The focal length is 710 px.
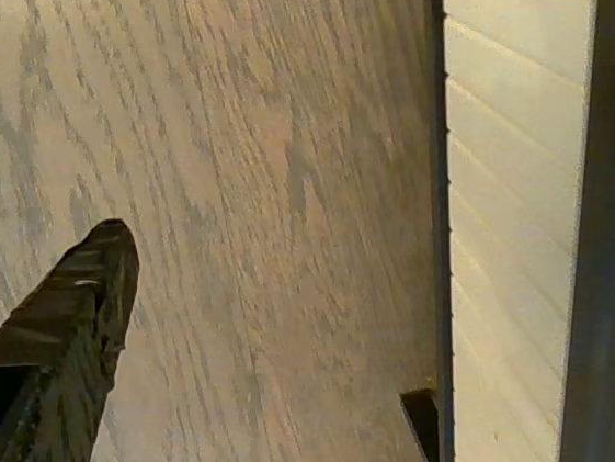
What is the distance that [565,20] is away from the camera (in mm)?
165

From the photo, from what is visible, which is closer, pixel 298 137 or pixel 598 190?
pixel 598 190

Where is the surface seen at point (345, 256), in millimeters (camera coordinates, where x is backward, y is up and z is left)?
(-428, -16, -23)

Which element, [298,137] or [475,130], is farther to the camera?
[298,137]

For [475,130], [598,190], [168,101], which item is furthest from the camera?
[168,101]

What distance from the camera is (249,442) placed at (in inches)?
18.64

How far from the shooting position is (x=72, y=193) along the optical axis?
0.383m

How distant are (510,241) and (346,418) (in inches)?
11.33

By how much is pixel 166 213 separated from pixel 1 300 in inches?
4.13

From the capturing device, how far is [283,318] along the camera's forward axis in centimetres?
43.8

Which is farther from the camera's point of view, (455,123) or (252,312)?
(252,312)

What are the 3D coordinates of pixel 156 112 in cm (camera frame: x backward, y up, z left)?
(-37.3, 6.0, 7.7)

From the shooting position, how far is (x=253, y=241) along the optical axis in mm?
413

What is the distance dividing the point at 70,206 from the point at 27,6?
3.96 inches

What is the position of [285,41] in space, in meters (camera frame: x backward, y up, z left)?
(-0.371, 0.095, 0.011)

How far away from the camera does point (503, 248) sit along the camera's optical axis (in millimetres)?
234

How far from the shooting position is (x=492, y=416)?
275mm

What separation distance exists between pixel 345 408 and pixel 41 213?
0.232 metres

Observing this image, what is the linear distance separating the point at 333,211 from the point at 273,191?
38 millimetres

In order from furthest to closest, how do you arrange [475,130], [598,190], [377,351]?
1. [377,351]
2. [475,130]
3. [598,190]

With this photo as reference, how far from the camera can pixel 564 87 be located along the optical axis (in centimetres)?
17.1

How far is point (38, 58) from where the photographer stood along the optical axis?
0.353 metres

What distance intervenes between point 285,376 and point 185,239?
11.7 cm
